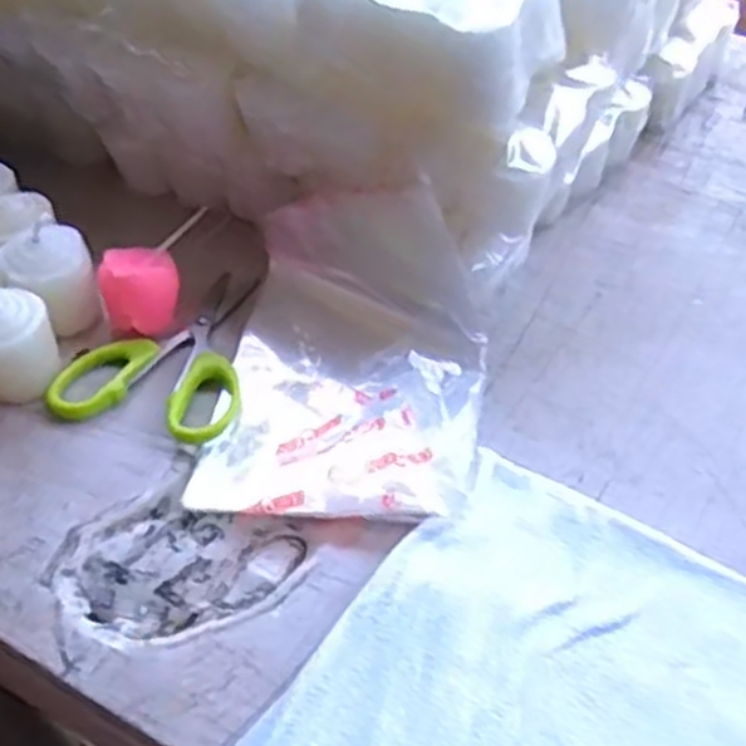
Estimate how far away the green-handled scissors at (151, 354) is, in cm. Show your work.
Opposite edges: (42, 398), (239, 398)
Physical span across the view ≈ 9.2 cm
Span in pixels = 239 − 42 = 197 px
Focal length ≈ 950 px
Depth = focal length × physical span ÷ span in pixels = 950 × 9.2 ÷ 197 = 44.4 cm
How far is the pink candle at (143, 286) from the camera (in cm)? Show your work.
Opposite edges: (144, 247), (144, 336)
Physical span across the view ≈ 4.3 cm
Span in pixels = 336 − 247 = 89 px
Depth = focal length × physical span ÷ span in pixels = 950 × 4.3 ÷ 89 = 45.9 cm
